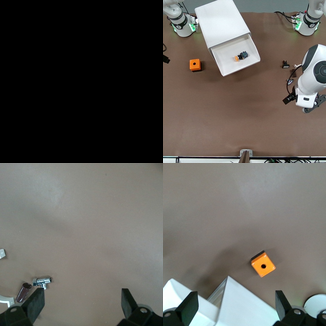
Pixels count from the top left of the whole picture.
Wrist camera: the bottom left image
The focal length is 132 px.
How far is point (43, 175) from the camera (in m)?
0.39
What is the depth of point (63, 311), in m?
0.46
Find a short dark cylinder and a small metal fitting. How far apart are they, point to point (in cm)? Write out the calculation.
Short dark cylinder: pixel (23, 291), depth ~ 42.8 cm
Small metal fitting: pixel (42, 281), depth ~ 42.7 cm
Offset in the image plane ~ 7.3 cm
Depth offset = 42.8 - 42.7 = 0.1 cm
Distance = sqrt(offset in the image plane**2 + depth offset**2) = sqrt(7.3**2 + 0.1**2) = 7.3 cm
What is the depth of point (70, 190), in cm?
39.5
